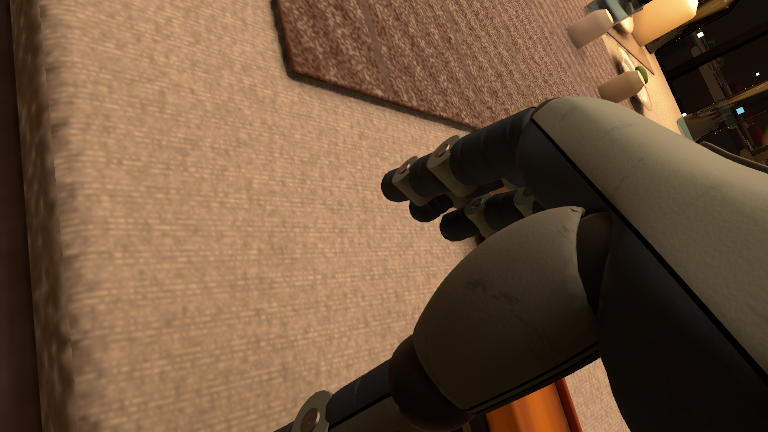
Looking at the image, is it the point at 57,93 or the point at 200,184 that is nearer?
the point at 57,93

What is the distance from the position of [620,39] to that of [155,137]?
1491mm

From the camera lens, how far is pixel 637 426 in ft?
0.219

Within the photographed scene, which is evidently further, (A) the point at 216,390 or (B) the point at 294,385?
(B) the point at 294,385

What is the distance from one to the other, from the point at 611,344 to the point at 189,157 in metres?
0.255

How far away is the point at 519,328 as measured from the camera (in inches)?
3.09

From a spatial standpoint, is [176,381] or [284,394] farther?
[284,394]

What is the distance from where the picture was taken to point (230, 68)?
327 mm

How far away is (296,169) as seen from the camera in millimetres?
336

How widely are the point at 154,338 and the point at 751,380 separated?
0.757ft

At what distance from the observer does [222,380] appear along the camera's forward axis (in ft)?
0.812

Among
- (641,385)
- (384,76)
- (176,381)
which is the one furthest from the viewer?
(384,76)

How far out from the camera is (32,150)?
25.0cm

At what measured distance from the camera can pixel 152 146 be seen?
0.266m

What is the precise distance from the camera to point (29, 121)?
0.837 ft

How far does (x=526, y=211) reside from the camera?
163 millimetres

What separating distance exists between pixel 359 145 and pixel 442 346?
1.047 ft

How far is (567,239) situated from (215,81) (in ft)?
0.926

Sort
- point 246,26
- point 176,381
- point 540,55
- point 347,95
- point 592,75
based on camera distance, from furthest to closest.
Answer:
point 592,75
point 540,55
point 347,95
point 246,26
point 176,381

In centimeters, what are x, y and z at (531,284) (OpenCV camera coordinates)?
(2.2, 1.0, 7.8)

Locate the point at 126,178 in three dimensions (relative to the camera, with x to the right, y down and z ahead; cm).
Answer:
(-12.4, -1.8, 25.0)

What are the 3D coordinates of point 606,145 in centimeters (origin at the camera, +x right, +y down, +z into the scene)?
(3.8, -1.2, 8.9)

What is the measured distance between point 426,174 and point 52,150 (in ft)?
0.604
